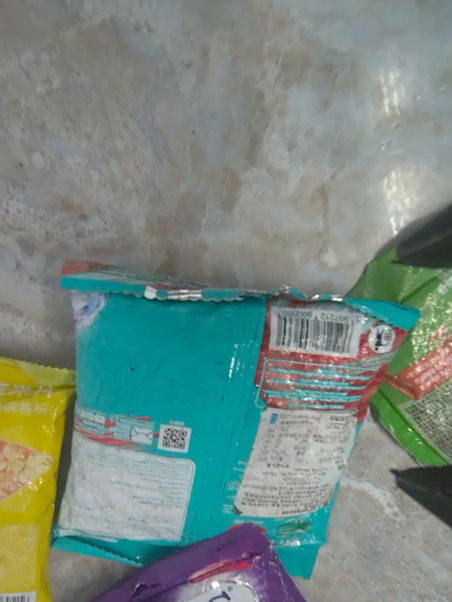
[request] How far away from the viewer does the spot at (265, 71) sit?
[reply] 17.2 cm
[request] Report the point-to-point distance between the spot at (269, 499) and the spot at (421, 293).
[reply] 11.2 cm
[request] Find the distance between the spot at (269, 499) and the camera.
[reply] 17.0 cm
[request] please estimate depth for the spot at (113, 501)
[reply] 16.6 cm
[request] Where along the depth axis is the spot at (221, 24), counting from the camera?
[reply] 16.9 cm
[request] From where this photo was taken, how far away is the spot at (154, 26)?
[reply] 16.7 cm
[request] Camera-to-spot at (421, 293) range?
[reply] 18.4 cm
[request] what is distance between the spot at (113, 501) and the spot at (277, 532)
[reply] 7.7 cm
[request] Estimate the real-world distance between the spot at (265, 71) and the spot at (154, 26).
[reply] 4.2 cm
